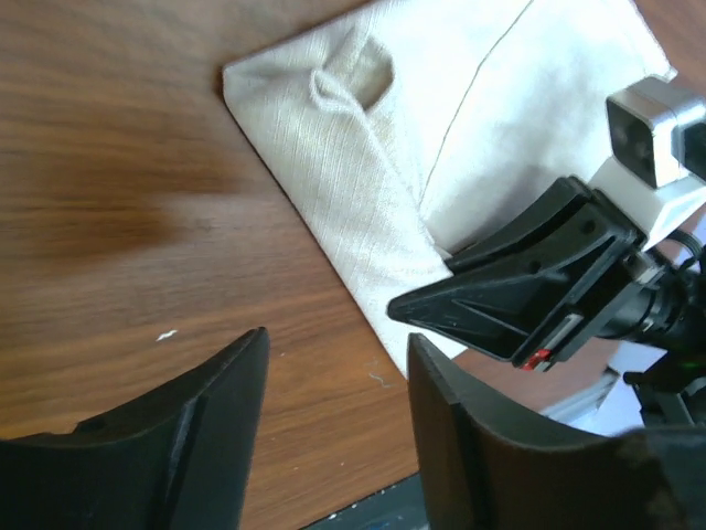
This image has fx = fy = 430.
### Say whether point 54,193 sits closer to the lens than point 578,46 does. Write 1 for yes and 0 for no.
1

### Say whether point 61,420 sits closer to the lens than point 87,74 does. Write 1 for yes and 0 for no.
0

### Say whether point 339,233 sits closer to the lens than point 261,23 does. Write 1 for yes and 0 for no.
0

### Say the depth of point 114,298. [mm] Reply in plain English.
Judging by eye, point 114,298 is 170 mm from the camera.

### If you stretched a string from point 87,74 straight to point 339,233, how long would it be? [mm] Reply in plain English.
Between point 87,74 and point 339,233, the distance is 114 mm.

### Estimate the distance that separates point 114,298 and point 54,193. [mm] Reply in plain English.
The segment joining point 114,298 and point 54,193 has a length of 47 mm.

